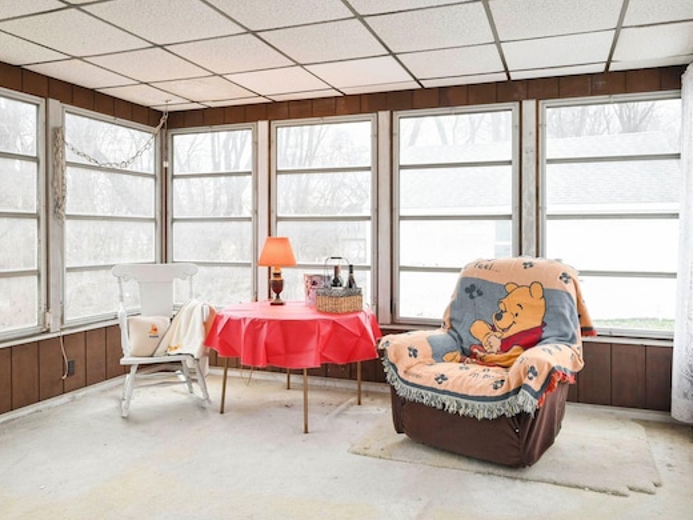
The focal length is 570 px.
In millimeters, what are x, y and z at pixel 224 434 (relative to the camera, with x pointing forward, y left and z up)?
(3700, 792, -1125)

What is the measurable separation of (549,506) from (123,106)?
4.49 m

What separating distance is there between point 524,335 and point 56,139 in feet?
12.1

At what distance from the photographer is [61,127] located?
432 centimetres

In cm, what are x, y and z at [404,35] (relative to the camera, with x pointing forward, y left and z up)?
(337, -35, 136)

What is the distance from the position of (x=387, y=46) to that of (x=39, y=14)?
2011 millimetres

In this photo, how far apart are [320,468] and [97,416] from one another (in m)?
1.84

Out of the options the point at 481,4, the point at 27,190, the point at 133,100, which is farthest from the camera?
the point at 133,100

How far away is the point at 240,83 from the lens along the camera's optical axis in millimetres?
4418

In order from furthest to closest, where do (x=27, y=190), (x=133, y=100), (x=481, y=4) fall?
(x=133, y=100), (x=27, y=190), (x=481, y=4)

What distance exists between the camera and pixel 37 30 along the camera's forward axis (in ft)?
10.6

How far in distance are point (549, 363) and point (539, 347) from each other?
0.20 m

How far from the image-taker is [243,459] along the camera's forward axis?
3290mm

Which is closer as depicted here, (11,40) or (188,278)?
(11,40)

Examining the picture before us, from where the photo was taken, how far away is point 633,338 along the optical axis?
13.8 ft

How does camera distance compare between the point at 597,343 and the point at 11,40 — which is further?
the point at 597,343

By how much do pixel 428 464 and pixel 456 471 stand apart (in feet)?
0.53

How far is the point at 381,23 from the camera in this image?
3.17 metres

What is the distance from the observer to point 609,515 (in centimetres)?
266

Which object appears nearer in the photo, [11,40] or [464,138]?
[11,40]

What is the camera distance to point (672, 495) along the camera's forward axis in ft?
9.40

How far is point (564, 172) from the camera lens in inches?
172

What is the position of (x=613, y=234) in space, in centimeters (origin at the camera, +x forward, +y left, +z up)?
(429, -201, 20)
